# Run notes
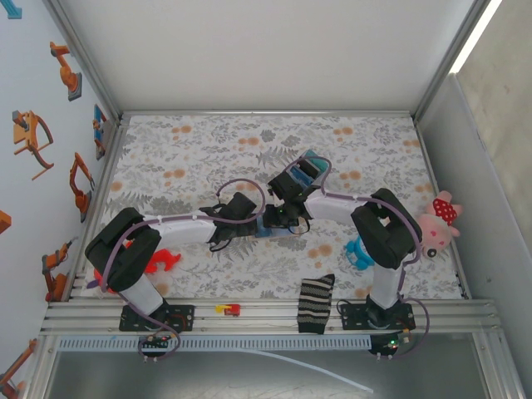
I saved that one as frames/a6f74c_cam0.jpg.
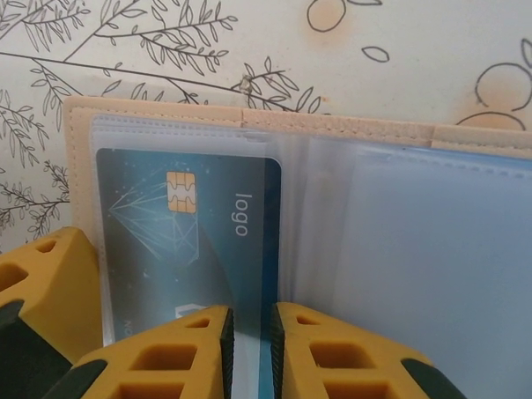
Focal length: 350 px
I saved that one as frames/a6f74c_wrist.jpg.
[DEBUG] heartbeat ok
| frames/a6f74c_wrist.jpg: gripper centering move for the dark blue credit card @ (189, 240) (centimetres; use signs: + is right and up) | (-2, +2) |
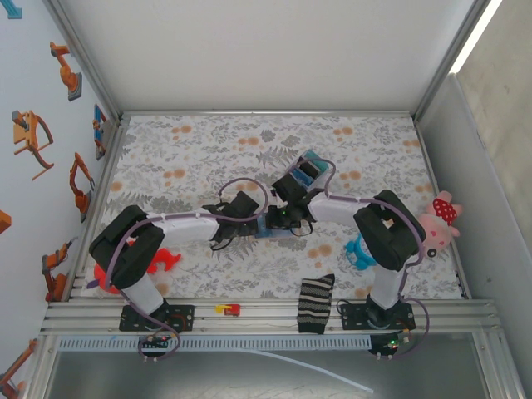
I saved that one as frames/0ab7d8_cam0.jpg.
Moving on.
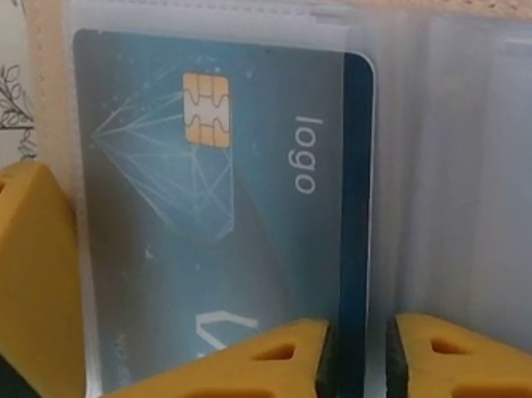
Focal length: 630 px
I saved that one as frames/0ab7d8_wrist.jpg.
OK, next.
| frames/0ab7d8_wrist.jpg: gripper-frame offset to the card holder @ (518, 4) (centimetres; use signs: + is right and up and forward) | (+2, +5, +1) |
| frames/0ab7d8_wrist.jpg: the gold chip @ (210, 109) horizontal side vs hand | left |
